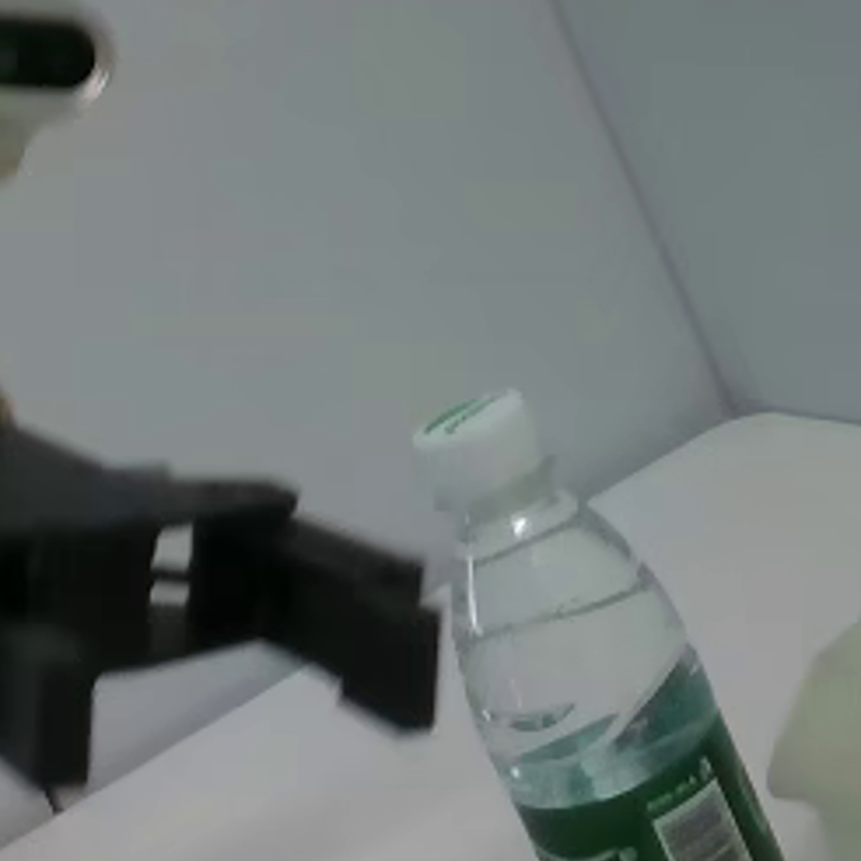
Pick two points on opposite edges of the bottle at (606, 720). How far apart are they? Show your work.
Actual size ≈ 5.7 cm
Edges: (499, 768), (704, 677)
Size in pixels = sqrt((704 - 499)^2 + (768 - 677)^2) = 224 px
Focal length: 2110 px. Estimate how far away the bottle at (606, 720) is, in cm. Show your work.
Distance from the camera = focal length * actual size / size in pixels = 2110 * 5.7 / 224 = 53.7 cm
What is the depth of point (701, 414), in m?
1.046
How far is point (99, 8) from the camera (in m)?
0.944
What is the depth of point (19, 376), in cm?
92.8
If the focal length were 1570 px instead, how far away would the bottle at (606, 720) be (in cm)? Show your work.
Distance from the camera = focal length * actual size / size in pixels = 1570 * 5.7 / 224 = 40.0 cm
